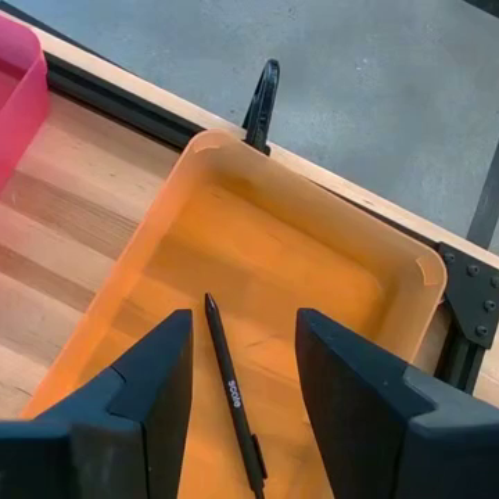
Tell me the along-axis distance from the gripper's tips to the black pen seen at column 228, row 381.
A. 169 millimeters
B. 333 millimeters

A.

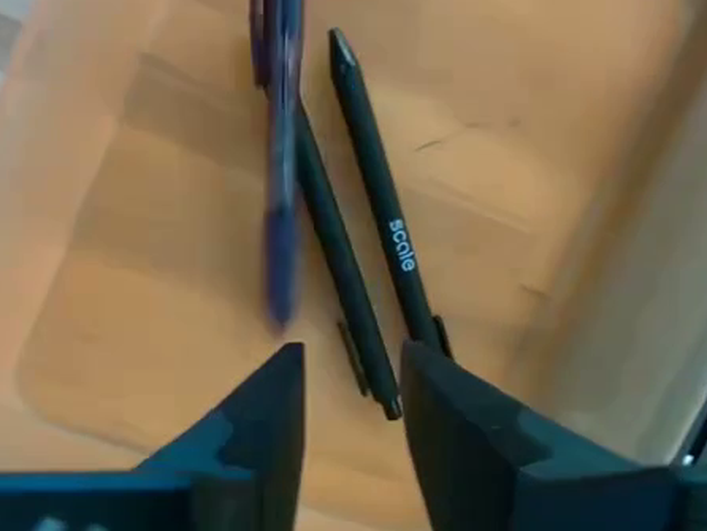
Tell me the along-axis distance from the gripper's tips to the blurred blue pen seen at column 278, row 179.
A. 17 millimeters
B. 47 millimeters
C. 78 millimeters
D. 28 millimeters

C.

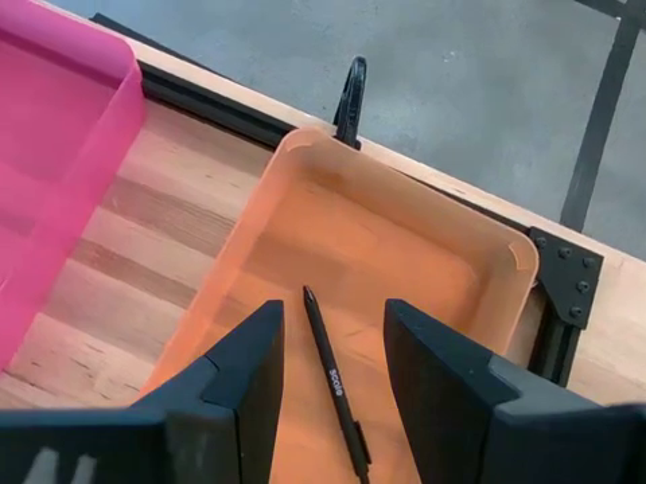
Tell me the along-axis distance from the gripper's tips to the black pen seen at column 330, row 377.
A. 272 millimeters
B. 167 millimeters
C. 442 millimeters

B.

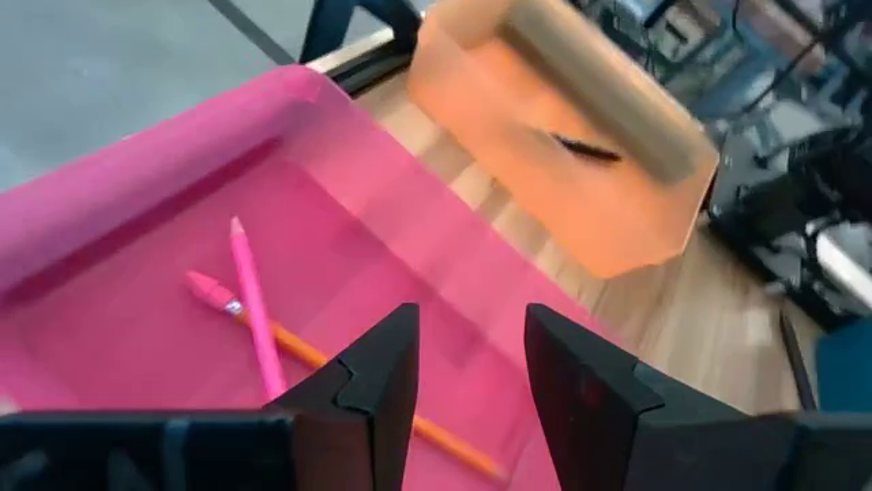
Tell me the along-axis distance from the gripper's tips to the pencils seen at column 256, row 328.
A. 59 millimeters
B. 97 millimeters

B.

